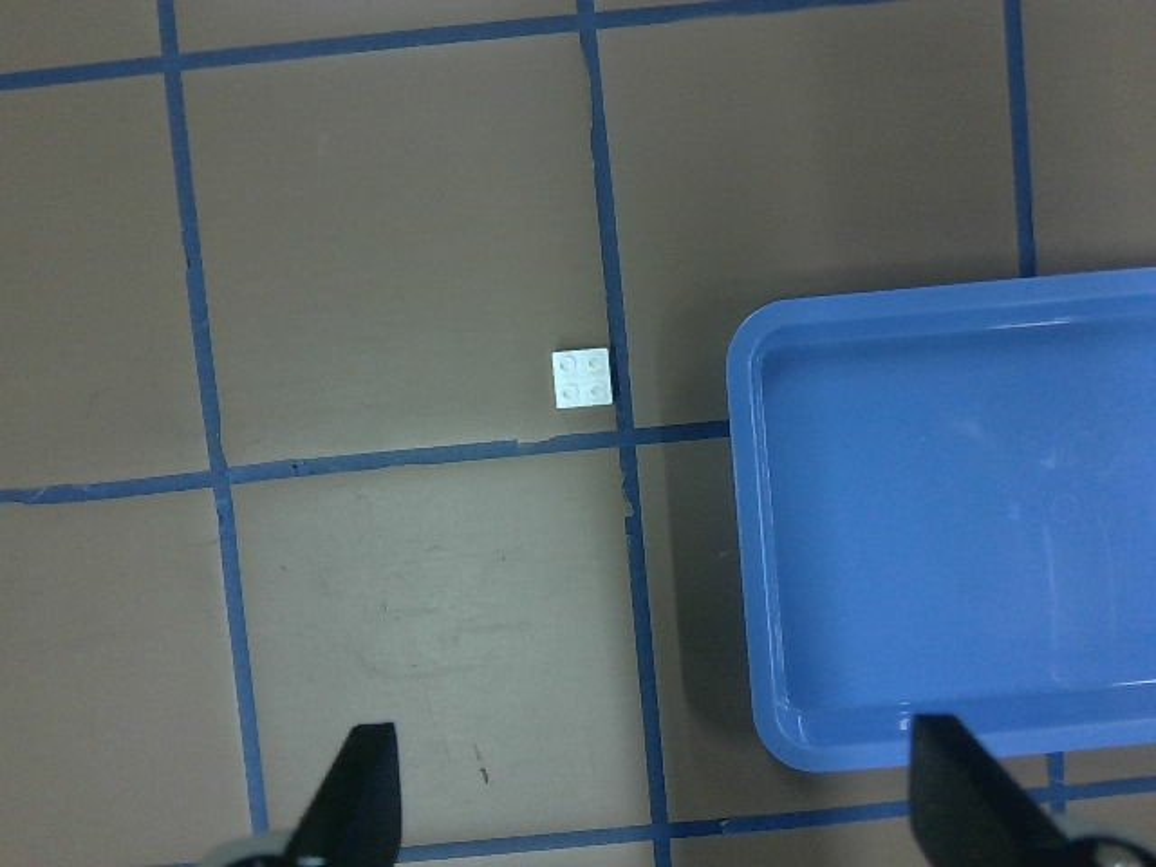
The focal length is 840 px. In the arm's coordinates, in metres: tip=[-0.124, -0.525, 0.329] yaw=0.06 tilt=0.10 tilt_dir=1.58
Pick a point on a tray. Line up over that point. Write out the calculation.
Tray: pixel (945, 443)
Spot straight below the gripper: (606, 527)
Offset right in the picture ≈ 0.198 m
Offset up in the picture ≈ 0.046 m
Picture right, in the arm's axes = (cos(yaw), sin(yaw)) = (cos(0.06), sin(0.06)) = (0.998, 0.060)
Picture up, in the arm's axes = (-sin(yaw), cos(yaw)) = (-0.060, 0.998)
Move = offset right * picture right + offset up * picture up = 0.198 * (0.998, 0.060) + 0.046 * (-0.060, 0.998) = (0.195, 0.058) m
New position = tip + move = (-0.124, -0.525) + (0.195, 0.058) = (0.071, -0.467) m
Length of the move = sqrt(0.195^2 + 0.058^2) = 0.203 m
Lined up already (within 0.02 m)? 0.203 >= 0.02, so no
